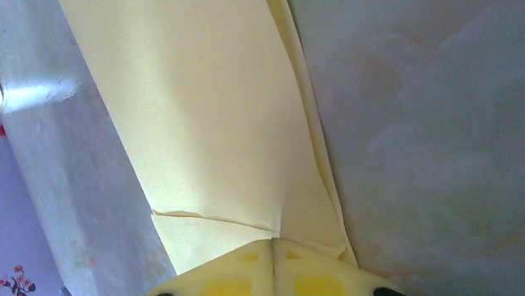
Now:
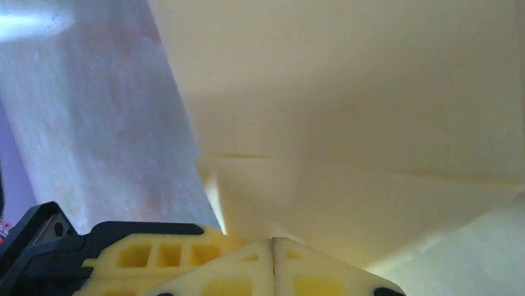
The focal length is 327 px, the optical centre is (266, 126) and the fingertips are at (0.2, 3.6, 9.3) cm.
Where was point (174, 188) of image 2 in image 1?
[146, 241]
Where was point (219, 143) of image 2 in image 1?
[166, 203]
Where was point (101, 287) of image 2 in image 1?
out of view
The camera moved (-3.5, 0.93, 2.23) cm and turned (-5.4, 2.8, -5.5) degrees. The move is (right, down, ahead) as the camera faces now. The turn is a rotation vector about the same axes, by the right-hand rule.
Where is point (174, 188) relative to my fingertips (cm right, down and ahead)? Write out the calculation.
Same point in image 1: (146, 241)
Lens distortion: small
Corrected for the turn = (146, 241) rotated by (5.4, -2.8, 5.5) degrees = (122, 197)
Shift in x = 122 − 174 = -52 px
Pixels from centre = 122 − 266 = -144 px
Depth = (focal length × move right − pixels from centre × move ahead) / shift = (327 × (-3.5) − (-144) × 2.23) / (-52) = (-1144.5 − (-321.12)) / (-52) = -823.38 / (-52) = 15.8 cm
Right of the camera = (x − centre x) × depth / focal length = (174 − 266) × 15.8 / 327 = -4.4 cm
Down from the camera = (y − centre y) × depth / focal length = (188 − 126) × 15.8 / 327 = 3.0 cm
Offset = (right, down, depth) − fingertips = (-4.4, 3.0, 15.8) − (0.2, 3.6, 9.3) = (-4.6, -0.6, 6.5) cm
Is that point where the fingertips would close? no
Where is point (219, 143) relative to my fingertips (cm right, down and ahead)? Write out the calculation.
Same point in image 1: (166, 203)
Lens distortion: small
Corrected for the turn = (166, 203) rotated by (5.4, -2.8, 5.5) degrees = (145, 162)
Shift in x = 145 − 219 = -74 px
Pixels from centre = 145 − 266 = -121 px
Depth = (focal length × move right − pixels from centre × move ahead) / shift = (327 × (-3.5) − (-121) × 2.23) / (-74) = (-1144.5 − (-269.83)) / (-74) = -874.67 / (-74) = 11.8 cm
Right of the camera = (x − centre x) × depth / focal length = (219 − 266) × 11.8 / 327 = -1.7 cm
Down from the camera = (y − centre y) × depth / focal length = (143 − 126) × 11.8 / 327 = 0.6 cm
Offset = (right, down, depth) − fingertips = (-1.7, 0.6, 11.8) − (0.2, 3.6, 9.3) = (-1.9, -3.0, 2.5) cm
Is that point where the fingertips would close? no
